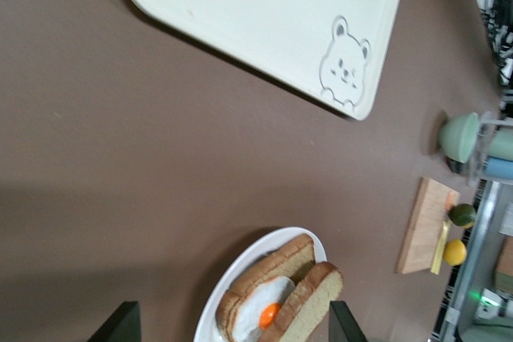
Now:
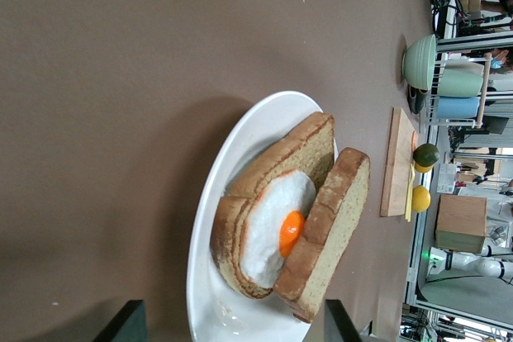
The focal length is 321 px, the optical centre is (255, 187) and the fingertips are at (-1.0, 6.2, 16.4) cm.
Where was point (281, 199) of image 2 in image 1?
[263, 296]
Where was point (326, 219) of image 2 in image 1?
[289, 316]
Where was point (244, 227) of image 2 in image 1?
[235, 313]
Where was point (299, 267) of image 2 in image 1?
out of view
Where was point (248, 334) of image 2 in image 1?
out of view
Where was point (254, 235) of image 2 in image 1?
[240, 319]
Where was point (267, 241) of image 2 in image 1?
[250, 322]
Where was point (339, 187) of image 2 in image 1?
[303, 295]
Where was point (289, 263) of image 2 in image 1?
[260, 339]
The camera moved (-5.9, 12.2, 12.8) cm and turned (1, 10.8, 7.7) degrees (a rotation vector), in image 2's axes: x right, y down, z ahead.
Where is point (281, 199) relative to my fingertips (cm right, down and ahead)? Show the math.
In image 1: (263, 296)
Lens distortion: small
With the camera's turn undone = (263, 296) rotated by (-1, -10.8, -7.7) degrees = (217, 305)
Shift in y = 305 - 199 = 106 px
Pixels from centre = 305 - 187 = 118 px
Depth = (focal length * move down - pixels from centre * move ahead) / shift = (321 * 12.2 - 118 * 12.8) / 106 = (3916.2 - 1510.4) / 106 = 2405.8 / 106 = 22.7 cm
Right of the camera = (x - centre x) * depth / focal length = (281 - 255) * 22.7 / 321 = 1.8 cm
Down from the camera = (y - centre y) * depth / focal length = (199 - 187) * 22.7 / 321 = 0.8 cm
From the fingertips = (right, down, depth) - fingertips = (1.8, 0.8, 22.7) - (-1.0, 6.2, 16.4) = (2.8, -5.4, 6.3) cm
Is that point where the fingertips would close? no
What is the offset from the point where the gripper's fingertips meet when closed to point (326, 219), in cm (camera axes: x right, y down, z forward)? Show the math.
In image 1: (289, 316)
Lens distortion: small
With the camera's turn undone = (289, 316) rotated by (-1, -10.8, -7.7) degrees = (246, 320)
Shift in y = 320 - 219 = 101 px
Pixels from centre = 320 - 187 = 133 px
Depth = (focal length * move down - pixels from centre * move ahead) / shift = (321 * 12.2 - 133 * 12.8) / 101 = (3916.2 - 1702.4) / 101 = 2213.8 / 101 = 21.9 cm
Right of the camera = (x - centre x) * depth / focal length = (326 - 255) * 21.9 / 321 = 4.8 cm
Down from the camera = (y - centre y) * depth / focal length = (219 - 187) * 21.9 / 321 = 2.2 cm
From the fingertips = (right, down, depth) - fingertips = (4.8, 2.2, 21.9) - (-1.0, 6.2, 16.4) = (5.8, -4.0, 5.5) cm
Is that point where the fingertips would close? no
